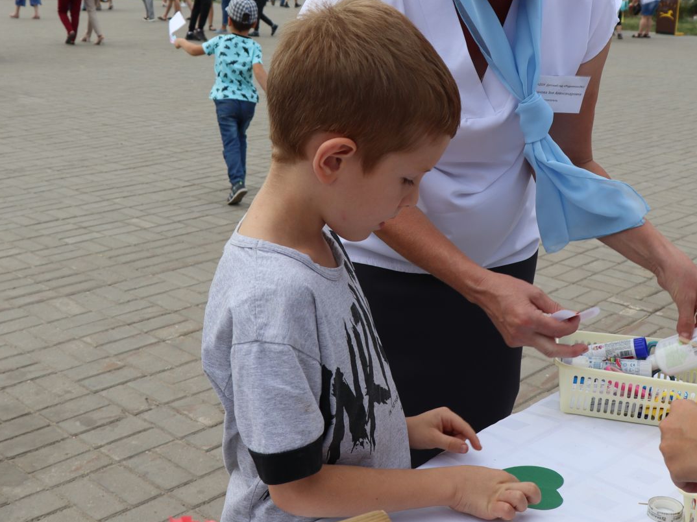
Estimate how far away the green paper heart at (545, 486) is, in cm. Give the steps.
Opposite edges: (507, 472), (558, 472)
Physical span ≈ 8.5 cm
Span in the image = 558 - 507 = 51 px
Focal length ≈ 940 px
Distance = focal length · physical span / span in the image = 940 · 8.5 / 51 = 156.7 cm
